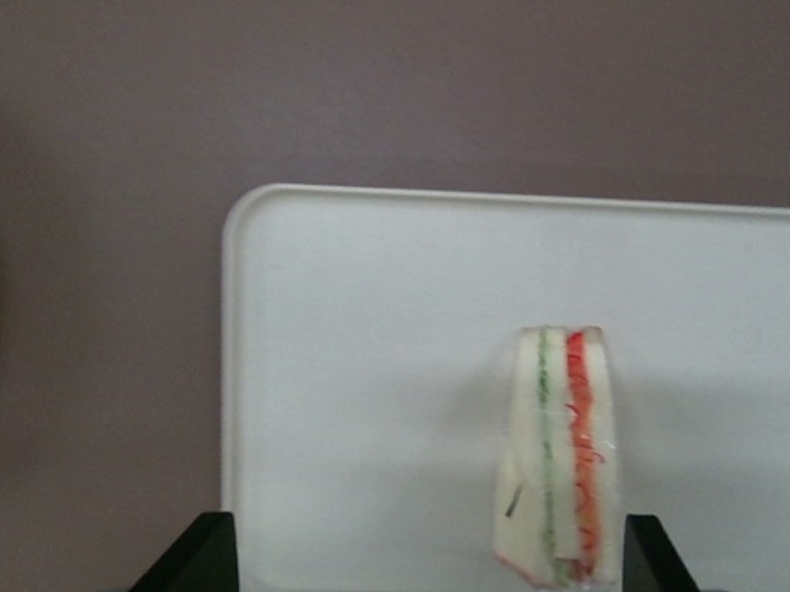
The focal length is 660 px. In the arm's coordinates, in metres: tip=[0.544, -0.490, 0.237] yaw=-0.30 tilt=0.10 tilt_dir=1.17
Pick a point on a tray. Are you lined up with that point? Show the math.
Tray: pixel (375, 304)
Going straight down, the gripper lands at: (458, 374)
Gap right in the picture ≈ -0.049 m
Gap up in the picture ≈ 0.042 m
Picture right, in the arm's axes = (cos(yaw), sin(yaw)) = (cos(-0.30), sin(-0.30)) = (0.955, -0.296)
Picture up, in the arm's axes = (-sin(yaw), cos(yaw)) = (0.296, 0.955)
Move = gap right * picture right + gap up * picture up = -0.049 * (0.955, -0.296) + 0.042 * (0.296, 0.955) = (-0.034, 0.055) m
New position = tip + move = (0.544, -0.490) + (-0.034, 0.055) = (0.510, -0.435) m
Length of the move = sqrt((-0.034)^2 + 0.055^2) = 0.065 m
Lined up (within 0.02 m)? 0.065 >= 0.02, so no
